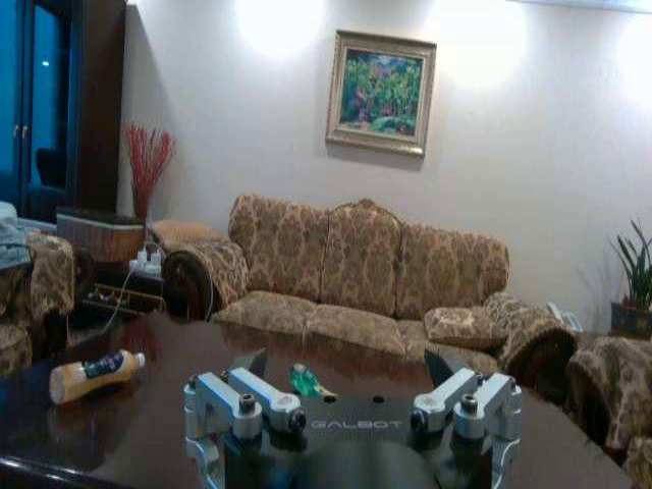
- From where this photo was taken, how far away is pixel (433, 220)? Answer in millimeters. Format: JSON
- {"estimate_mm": 2653}
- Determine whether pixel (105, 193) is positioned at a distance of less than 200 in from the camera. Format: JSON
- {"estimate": true}
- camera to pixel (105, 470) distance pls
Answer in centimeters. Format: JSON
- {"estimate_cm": 64.1}
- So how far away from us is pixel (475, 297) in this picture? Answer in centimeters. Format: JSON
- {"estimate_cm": 227.9}
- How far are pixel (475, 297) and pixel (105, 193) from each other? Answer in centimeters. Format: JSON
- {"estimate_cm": 301.4}
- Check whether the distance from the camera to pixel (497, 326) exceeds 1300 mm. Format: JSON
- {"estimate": true}
